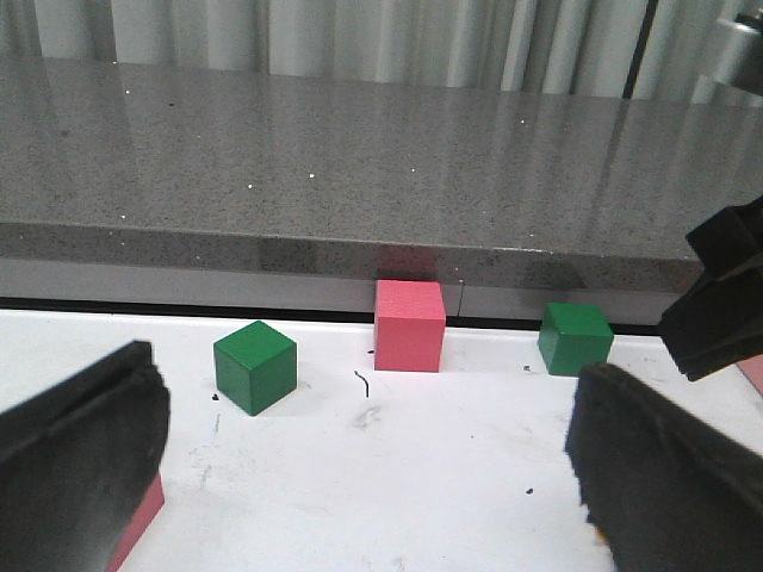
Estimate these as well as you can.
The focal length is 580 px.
Given the location of the big pink block at (x=409, y=316), what camera-frame translation (left/right, up/down, forward/back) would bring the green cube at (x=255, y=358) to it?
A. left 4.8 in, down 1.1 in, forward 1.7 in
B. right 4.8 in, down 1.1 in, forward 1.7 in
C. right 4.8 in, up 1.1 in, forward 1.7 in
D. left 4.8 in, up 1.1 in, forward 1.7 in

C.

With the gripper camera view in mind, would the green cube at (x=255, y=358) be wider than 5 in?
A. Yes
B. No

B.

Check this for me: is the big pink block at (x=409, y=316) wider than 3 in?
A. Yes
B. No

B.

